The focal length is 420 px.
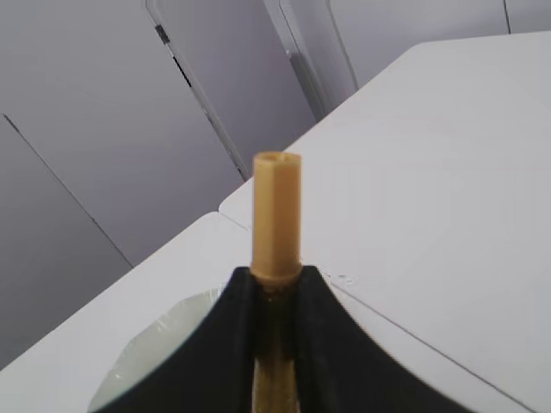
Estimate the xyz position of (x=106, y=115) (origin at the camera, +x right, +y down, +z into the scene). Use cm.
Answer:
(-43.5, -19.1, 108.0)

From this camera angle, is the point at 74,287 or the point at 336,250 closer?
the point at 336,250

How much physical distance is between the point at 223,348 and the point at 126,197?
1.16 m

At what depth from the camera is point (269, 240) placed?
0.345 feet

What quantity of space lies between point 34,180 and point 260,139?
0.62 meters

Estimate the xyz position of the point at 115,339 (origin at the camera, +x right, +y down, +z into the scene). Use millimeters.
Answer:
(-225, 207, 593)

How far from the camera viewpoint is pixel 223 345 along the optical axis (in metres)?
0.08

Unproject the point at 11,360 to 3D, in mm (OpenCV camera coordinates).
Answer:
(-724, 462, 1157)

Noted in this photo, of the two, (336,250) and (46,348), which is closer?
(336,250)

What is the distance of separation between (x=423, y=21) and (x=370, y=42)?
17.0cm

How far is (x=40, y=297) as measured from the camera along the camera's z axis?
1147 mm

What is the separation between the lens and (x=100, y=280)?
1211 millimetres

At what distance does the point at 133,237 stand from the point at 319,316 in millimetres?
1203

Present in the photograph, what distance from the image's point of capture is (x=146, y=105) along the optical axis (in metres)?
1.11

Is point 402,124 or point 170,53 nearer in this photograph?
point 402,124

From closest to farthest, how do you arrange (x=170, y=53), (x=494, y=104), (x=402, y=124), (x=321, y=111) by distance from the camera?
1. (x=494, y=104)
2. (x=402, y=124)
3. (x=170, y=53)
4. (x=321, y=111)

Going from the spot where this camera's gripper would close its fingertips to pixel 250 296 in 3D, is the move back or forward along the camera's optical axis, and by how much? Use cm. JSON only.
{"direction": "back", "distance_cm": 2.2}

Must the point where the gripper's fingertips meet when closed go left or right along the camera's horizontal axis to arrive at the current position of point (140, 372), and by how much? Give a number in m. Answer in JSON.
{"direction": "left", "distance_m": 0.146}

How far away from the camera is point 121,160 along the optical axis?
1.13 m

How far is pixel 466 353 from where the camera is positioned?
1.172 ft

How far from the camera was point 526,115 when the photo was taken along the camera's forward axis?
57.9cm

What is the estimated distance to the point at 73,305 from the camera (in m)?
1.20

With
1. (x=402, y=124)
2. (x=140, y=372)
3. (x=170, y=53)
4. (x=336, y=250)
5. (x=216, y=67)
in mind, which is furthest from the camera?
(x=216, y=67)

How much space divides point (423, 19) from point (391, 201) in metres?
0.60

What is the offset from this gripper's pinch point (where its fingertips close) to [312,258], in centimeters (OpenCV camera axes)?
(4.6, 6.2, 42.2)

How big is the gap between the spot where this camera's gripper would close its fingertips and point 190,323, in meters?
0.39

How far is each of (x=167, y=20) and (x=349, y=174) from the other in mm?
688
